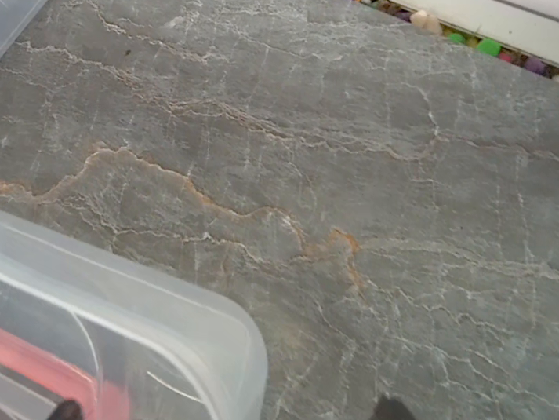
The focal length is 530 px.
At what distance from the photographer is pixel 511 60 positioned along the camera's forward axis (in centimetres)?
24.7

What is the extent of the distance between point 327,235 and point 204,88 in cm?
9.8

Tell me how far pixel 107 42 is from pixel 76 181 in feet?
0.264

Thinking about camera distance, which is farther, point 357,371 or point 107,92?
point 107,92

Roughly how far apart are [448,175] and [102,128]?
0.582 feet

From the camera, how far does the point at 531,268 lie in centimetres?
22.6

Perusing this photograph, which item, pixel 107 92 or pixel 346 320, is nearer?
pixel 346 320

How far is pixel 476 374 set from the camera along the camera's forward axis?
22.2 centimetres

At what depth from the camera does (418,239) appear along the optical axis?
0.776 feet

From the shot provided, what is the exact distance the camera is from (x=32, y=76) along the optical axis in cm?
29.9

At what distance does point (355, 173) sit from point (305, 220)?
0.031 metres

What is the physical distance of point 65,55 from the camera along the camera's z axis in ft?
0.978

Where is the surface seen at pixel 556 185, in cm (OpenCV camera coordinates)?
(11.2, -1.1, 23.2)

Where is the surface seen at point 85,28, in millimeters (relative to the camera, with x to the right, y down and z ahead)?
(-118, -103, 299)

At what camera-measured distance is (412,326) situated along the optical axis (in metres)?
0.229

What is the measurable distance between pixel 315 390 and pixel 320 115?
0.115m

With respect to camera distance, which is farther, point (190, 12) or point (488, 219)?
point (190, 12)

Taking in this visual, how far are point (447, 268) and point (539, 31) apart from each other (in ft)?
0.351

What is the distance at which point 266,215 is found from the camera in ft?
0.823

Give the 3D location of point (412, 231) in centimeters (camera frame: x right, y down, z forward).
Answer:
(5.6, 0.7, 23.8)

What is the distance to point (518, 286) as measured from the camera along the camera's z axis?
22.6 centimetres
